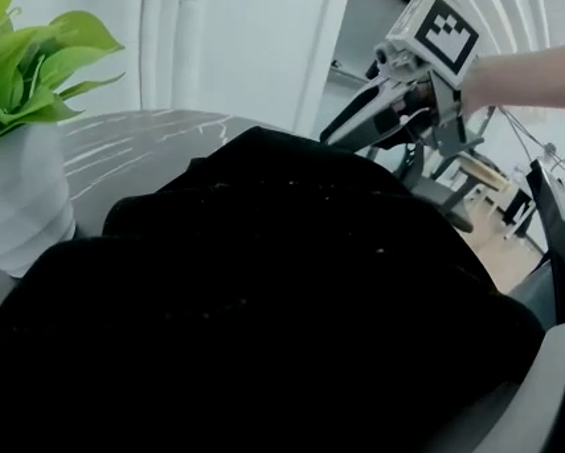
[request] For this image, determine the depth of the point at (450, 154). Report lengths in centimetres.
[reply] Around 18.2 centimetres.
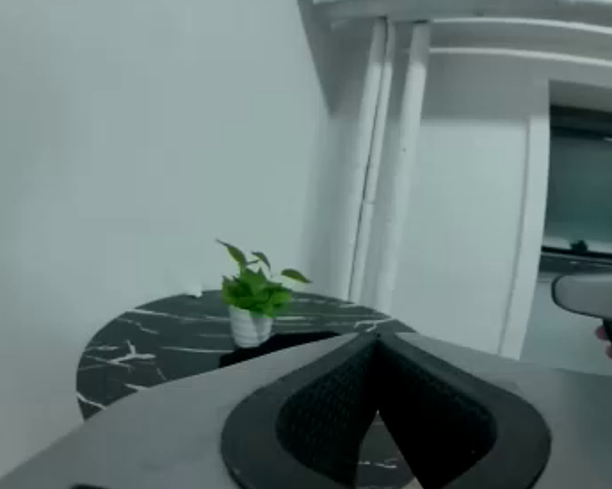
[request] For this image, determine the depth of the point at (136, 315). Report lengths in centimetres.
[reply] Around 66.8 centimetres.
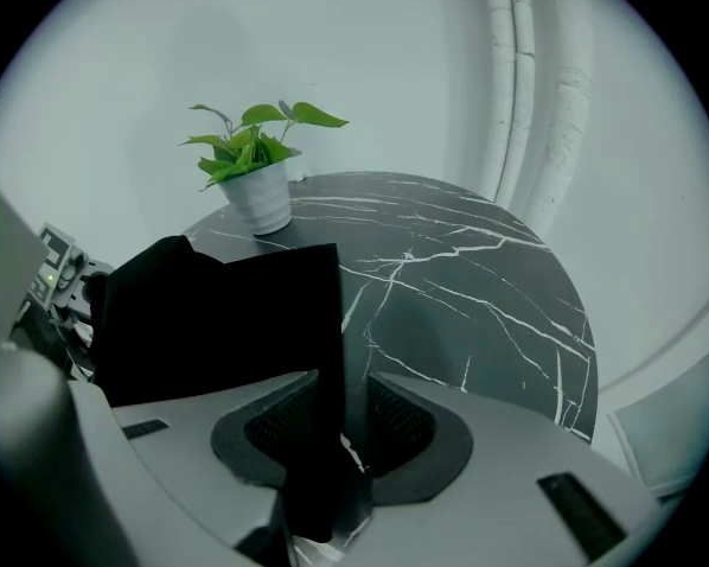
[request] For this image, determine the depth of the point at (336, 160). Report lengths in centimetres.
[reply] Around 53.8 centimetres.
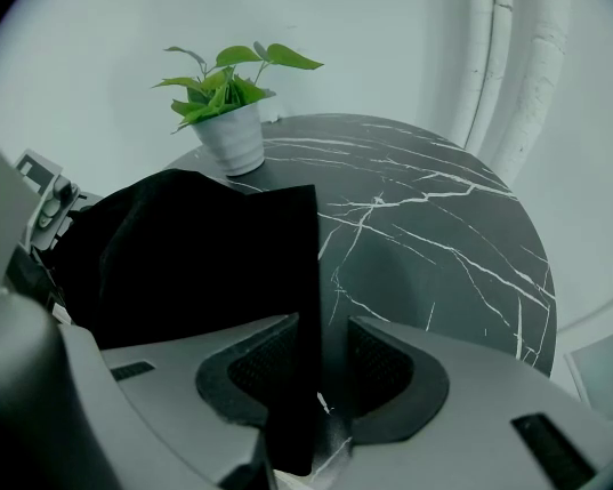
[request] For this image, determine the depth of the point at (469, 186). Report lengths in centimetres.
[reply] Around 16.9 centimetres.
